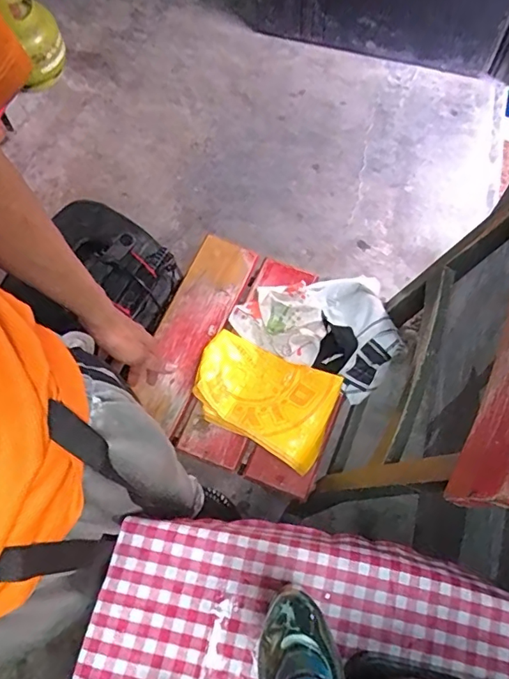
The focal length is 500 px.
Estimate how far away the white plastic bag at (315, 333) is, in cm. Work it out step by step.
Endpoints: (256, 287), (387, 369)
Real size ≈ 28.9 cm
Size in pixels = sqrt((387 - 256)^2 + (369 - 287)^2) = 155 px
Distance = focal length * real size / size in pixels = 500 * 28.9 / 155 = 93.2 cm
